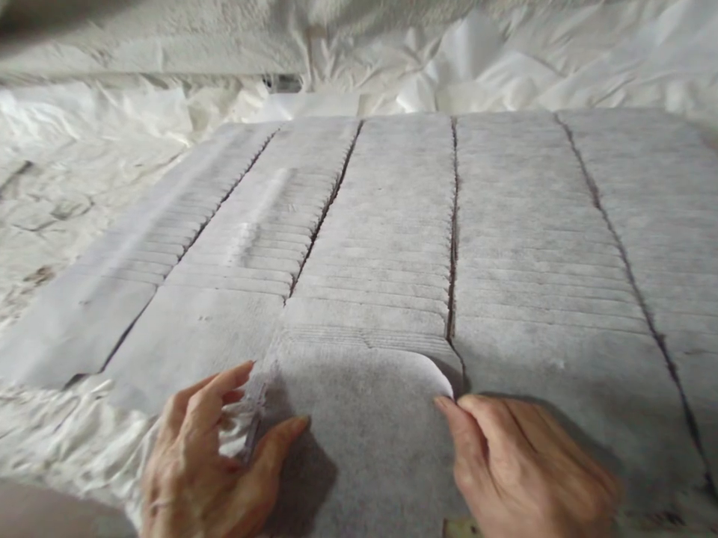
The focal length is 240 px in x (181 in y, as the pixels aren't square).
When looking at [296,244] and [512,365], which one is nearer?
[512,365]

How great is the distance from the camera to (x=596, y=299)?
0.709 feet

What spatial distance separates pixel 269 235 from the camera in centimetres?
30.3

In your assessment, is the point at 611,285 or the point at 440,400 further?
the point at 611,285

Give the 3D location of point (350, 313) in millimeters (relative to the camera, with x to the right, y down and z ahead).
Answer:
(-8, 58, 237)

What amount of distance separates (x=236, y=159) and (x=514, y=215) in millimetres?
458

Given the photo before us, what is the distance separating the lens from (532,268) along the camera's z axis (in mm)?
241

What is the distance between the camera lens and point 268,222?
0.315 meters

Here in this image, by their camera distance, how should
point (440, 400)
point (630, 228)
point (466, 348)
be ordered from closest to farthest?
point (440, 400), point (466, 348), point (630, 228)

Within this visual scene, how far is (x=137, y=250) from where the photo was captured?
0.326 metres

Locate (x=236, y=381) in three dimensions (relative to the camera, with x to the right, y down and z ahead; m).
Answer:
(-0.092, 0.112, 0.182)

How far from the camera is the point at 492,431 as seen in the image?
135 mm

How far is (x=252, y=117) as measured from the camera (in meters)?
0.555

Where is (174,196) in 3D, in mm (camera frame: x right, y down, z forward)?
(-288, -150, 380)

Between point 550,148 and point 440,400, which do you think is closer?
point 440,400

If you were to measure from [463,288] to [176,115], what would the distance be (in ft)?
2.706

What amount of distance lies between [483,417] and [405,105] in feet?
2.100

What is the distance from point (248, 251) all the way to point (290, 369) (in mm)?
182

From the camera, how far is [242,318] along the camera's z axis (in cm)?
25.1

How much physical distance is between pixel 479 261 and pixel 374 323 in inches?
5.54

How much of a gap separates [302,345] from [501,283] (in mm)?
207

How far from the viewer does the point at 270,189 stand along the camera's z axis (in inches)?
14.01

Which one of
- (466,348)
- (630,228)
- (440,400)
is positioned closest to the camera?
(440,400)
